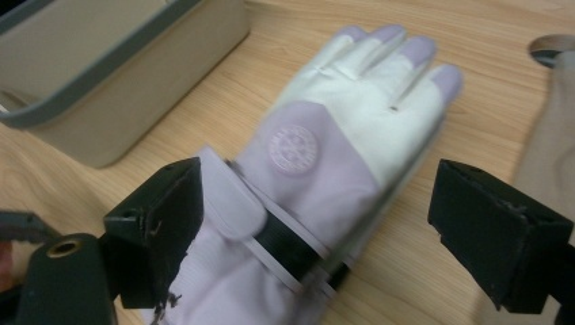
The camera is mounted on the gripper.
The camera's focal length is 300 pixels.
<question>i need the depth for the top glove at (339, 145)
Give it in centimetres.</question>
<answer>16.7</answer>
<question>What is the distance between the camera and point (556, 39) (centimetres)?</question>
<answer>27.0</answer>
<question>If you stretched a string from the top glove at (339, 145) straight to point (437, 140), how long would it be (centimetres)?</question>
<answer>11.3</answer>
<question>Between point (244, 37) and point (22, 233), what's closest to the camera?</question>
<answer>point (22, 233)</answer>
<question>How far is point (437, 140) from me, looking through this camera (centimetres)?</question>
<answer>23.4</answer>
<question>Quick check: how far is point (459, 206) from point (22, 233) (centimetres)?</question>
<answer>22.4</answer>
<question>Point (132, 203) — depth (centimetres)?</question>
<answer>6.7</answer>
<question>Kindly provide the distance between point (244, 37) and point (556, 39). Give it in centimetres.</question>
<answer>31.6</answer>
